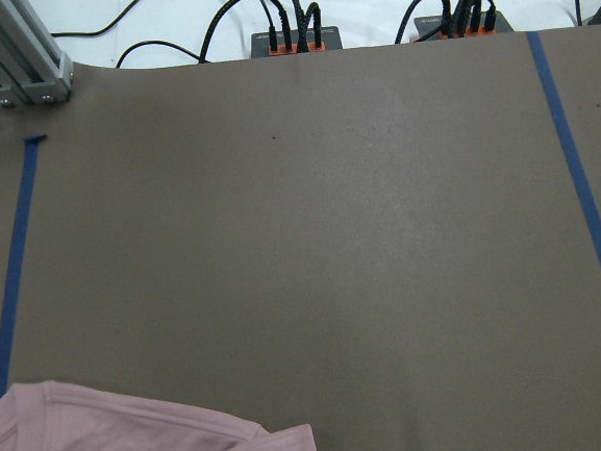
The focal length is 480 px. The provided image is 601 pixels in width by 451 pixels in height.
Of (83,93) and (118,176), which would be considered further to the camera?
(83,93)

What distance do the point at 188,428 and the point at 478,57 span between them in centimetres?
34.7

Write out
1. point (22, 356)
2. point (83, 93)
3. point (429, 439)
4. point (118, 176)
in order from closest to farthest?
point (429, 439), point (22, 356), point (118, 176), point (83, 93)

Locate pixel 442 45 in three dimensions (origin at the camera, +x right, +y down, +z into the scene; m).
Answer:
(0.115, -0.147, 0.395)

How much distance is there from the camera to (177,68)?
39.6 centimetres

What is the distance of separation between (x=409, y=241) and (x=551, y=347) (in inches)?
4.27

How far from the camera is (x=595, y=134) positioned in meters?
0.36

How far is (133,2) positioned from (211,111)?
289mm

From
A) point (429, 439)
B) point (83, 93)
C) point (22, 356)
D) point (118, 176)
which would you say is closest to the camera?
point (429, 439)

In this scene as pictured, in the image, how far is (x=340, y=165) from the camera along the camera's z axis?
1.164ft

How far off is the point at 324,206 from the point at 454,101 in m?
0.14

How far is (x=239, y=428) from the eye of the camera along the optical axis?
0.28 meters

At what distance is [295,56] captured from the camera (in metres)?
0.40

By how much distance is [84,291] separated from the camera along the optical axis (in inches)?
12.73

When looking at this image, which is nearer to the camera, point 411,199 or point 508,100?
point 411,199

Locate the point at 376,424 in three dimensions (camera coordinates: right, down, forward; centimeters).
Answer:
(4.5, 11.8, 28.4)

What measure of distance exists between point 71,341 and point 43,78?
194 millimetres

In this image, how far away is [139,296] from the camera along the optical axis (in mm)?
320

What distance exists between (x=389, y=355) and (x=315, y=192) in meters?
0.12

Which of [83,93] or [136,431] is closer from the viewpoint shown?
[136,431]

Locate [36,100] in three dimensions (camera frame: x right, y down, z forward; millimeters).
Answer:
(-205, -97, 374)

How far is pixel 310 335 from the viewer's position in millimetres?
306

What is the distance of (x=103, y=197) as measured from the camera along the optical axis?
1.149 feet
